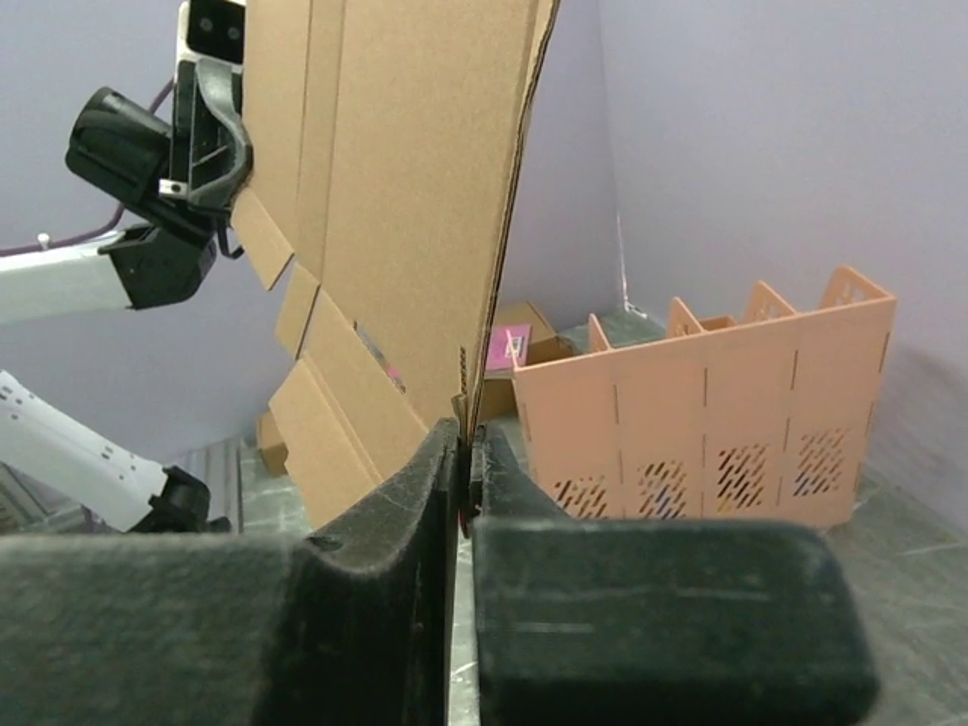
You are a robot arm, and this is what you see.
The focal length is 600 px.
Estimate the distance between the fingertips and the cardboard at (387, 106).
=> Distance is 11.0 centimeters.
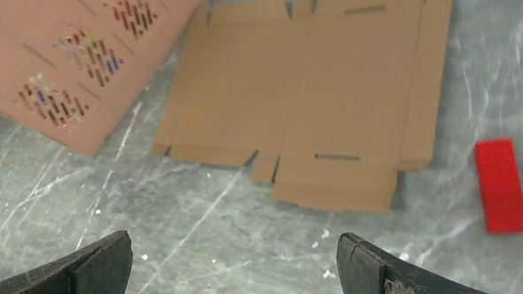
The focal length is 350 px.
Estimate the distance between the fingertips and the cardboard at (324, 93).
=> Distance is 31.4 centimeters.
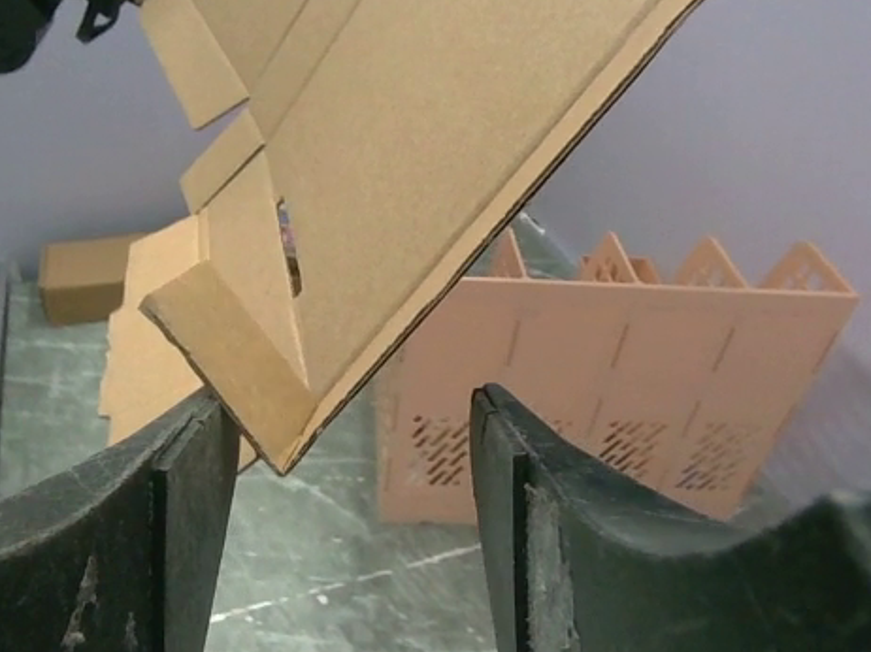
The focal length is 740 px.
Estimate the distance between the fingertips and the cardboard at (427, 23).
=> Distance is 11.1 centimeters.
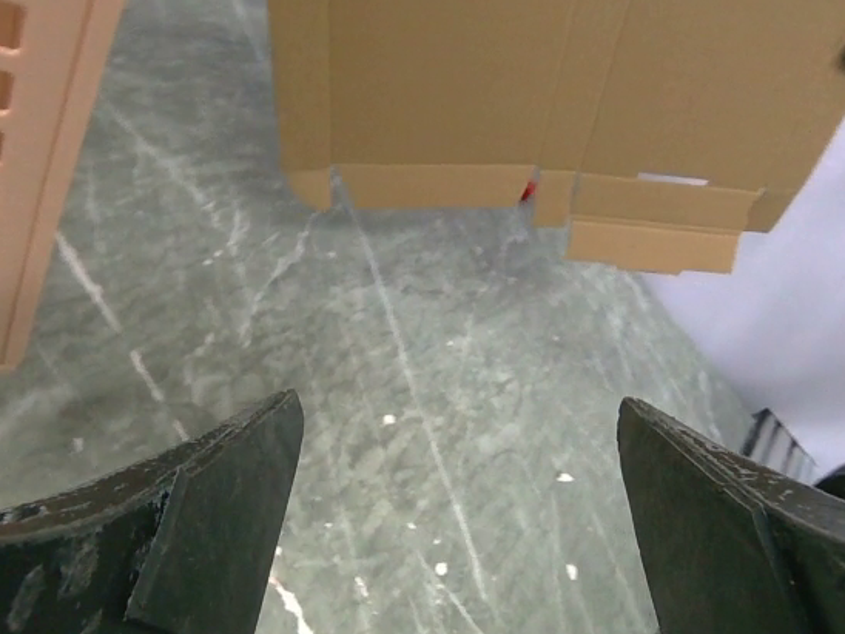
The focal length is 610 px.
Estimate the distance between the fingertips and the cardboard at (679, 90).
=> Distance is 27.8 centimeters.
